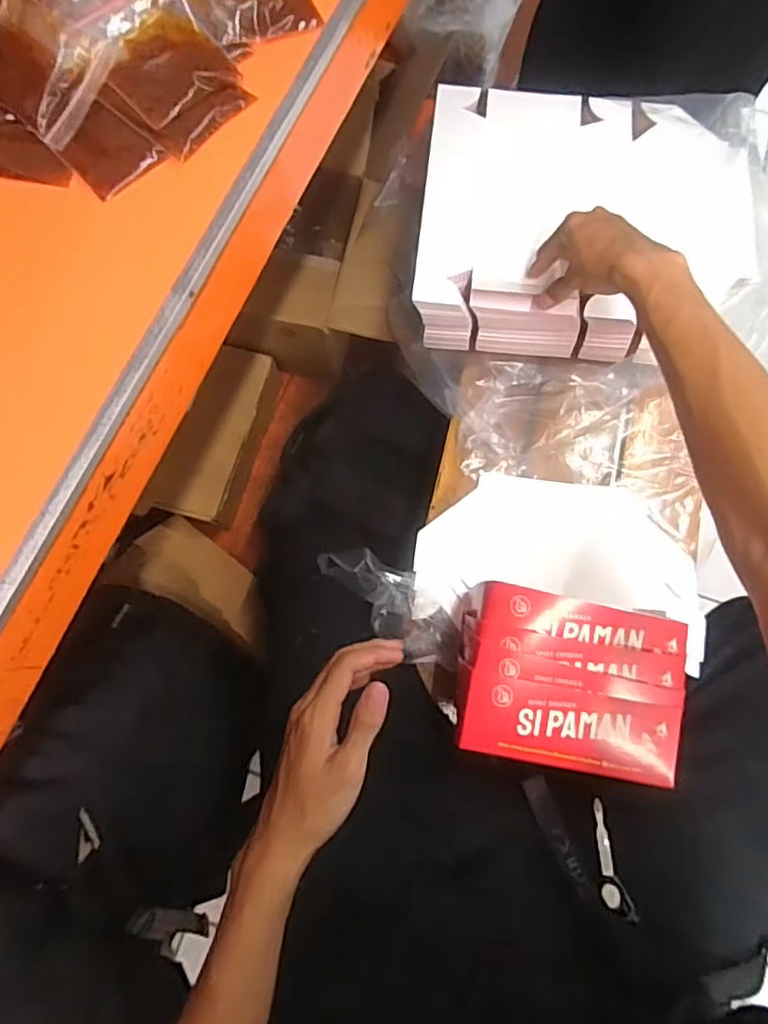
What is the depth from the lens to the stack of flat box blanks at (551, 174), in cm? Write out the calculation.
Opposite edges: (418, 237), (756, 237)
True size across the line of sight ≈ 38.9 cm
Size in pixels = 756 - 418 = 338 px
Focal length ≈ 620 px
Distance from the camera = focal length × true size / size in pixels = 620 × 38.9 / 338 = 71.4 cm
